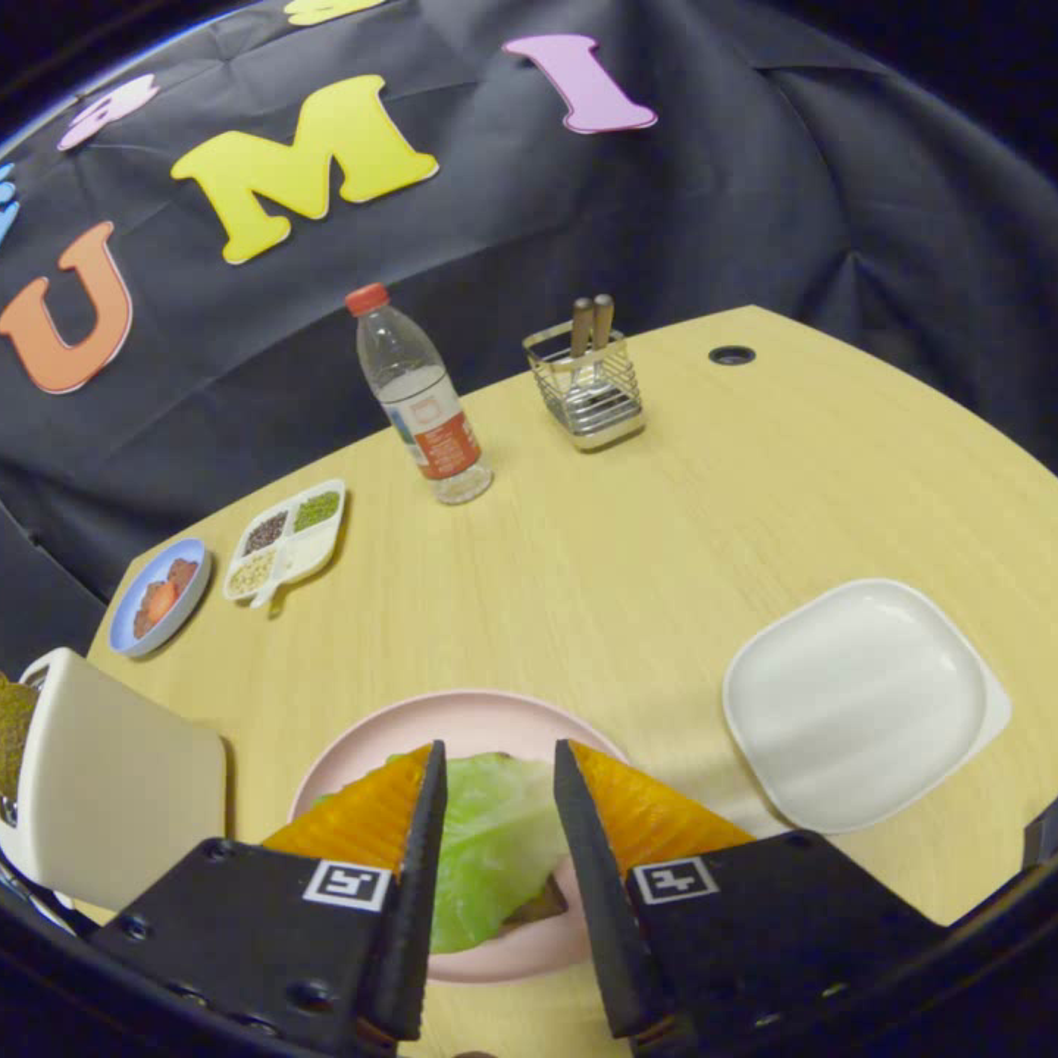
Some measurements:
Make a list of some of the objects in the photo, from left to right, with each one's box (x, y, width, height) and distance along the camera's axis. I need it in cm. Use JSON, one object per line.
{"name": "white divided dish", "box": [222, 479, 125, 129], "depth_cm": 44.3}
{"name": "pink plate", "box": [291, 689, 332, 294], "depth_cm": 24.6}
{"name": "clear plastic bottle", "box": [345, 284, 149, 220], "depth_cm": 33.6}
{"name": "metal wire basket", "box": [523, 320, 122, 131], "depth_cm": 40.4}

